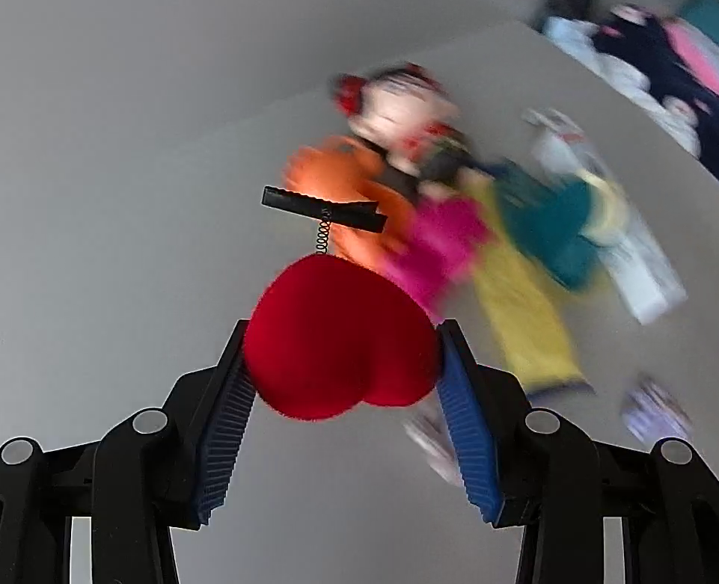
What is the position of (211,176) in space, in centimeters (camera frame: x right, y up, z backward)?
(-8.4, 6.4, -24.6)

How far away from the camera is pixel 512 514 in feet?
0.225

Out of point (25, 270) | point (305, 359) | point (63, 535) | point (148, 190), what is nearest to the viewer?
point (63, 535)

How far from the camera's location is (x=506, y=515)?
0.069 meters

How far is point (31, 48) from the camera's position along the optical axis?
15.0 centimetres

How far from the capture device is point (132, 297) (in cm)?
20.2

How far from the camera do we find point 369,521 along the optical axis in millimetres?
175

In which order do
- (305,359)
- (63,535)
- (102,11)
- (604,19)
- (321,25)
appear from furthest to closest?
1. (604,19)
2. (321,25)
3. (102,11)
4. (305,359)
5. (63,535)

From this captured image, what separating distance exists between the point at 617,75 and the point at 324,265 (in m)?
0.542

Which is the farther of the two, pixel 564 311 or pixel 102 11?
pixel 564 311

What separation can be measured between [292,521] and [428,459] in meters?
0.063

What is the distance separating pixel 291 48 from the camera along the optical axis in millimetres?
263

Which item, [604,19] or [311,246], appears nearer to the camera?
[311,246]

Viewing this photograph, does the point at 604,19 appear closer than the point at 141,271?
No

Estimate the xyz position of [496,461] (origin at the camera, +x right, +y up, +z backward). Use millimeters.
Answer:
(23, -30, -74)

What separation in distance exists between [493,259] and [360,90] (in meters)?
0.123

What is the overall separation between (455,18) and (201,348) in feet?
1.119

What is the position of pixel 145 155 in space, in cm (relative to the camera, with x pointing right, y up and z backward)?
(-12.6, 7.8, -24.2)

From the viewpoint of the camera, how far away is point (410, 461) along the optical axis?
0.623 ft

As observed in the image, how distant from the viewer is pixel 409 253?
0.218m

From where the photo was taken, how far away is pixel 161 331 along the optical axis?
0.198 meters

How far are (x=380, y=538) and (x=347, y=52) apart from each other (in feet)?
0.989

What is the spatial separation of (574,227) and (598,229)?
0.051 feet
